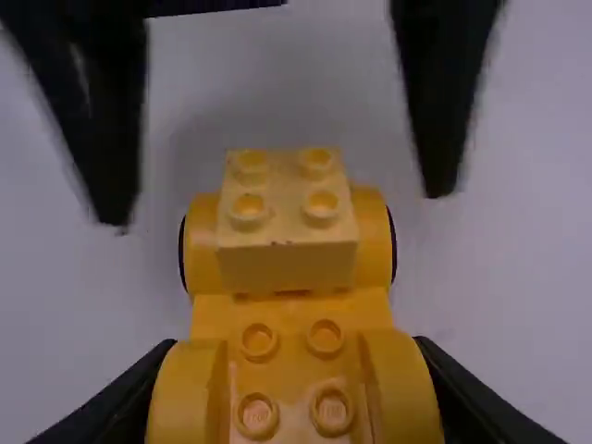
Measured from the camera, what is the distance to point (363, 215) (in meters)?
0.10

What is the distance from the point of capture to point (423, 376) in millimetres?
71

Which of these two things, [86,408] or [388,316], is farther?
[388,316]

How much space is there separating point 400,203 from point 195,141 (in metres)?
0.10

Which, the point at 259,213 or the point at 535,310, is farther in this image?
the point at 535,310

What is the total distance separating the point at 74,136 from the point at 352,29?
216 mm

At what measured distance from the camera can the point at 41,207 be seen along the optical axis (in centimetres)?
15.3

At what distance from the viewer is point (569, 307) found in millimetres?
114

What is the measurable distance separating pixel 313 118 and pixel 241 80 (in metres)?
0.06

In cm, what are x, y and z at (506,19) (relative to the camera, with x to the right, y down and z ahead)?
(14.0, -13.8, 24.0)

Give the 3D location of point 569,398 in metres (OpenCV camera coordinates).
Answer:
(0.074, 0.047, 0.098)

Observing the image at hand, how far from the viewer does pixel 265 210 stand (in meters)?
0.08

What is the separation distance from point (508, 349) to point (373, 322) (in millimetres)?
48

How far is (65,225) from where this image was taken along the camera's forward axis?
0.480 feet

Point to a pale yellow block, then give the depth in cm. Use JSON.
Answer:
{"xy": [288, 264], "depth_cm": 8.6}

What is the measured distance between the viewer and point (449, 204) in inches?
5.63

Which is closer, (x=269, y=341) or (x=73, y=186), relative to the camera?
(x=269, y=341)

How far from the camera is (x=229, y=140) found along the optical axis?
174 millimetres
